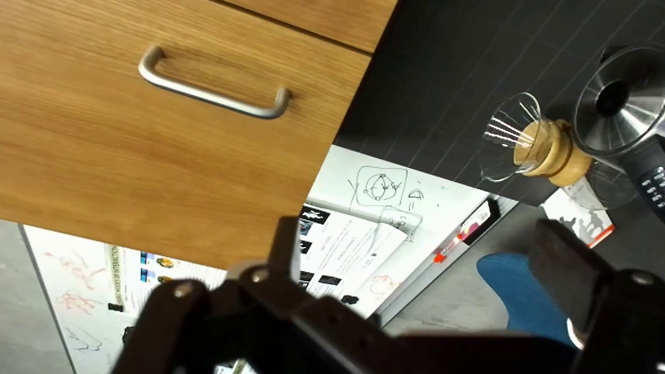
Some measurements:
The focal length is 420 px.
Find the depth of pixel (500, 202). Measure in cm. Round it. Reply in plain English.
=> Pixel (500, 202) is at a depth of 105 cm.
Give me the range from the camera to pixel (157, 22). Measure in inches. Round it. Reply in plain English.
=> In camera coordinates, pixel (157, 22) has a depth of 12 in.
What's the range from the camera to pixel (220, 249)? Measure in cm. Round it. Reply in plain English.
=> Along the camera's viewing axis, pixel (220, 249) is 51 cm out.
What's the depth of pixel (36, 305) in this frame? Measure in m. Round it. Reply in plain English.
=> In camera coordinates, pixel (36, 305) has a depth of 1.95 m.
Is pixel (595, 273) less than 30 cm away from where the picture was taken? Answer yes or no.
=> Yes
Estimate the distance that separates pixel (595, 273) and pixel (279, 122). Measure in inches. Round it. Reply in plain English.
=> Straight-line distance, pixel (595, 273) to pixel (279, 122): 11 in.
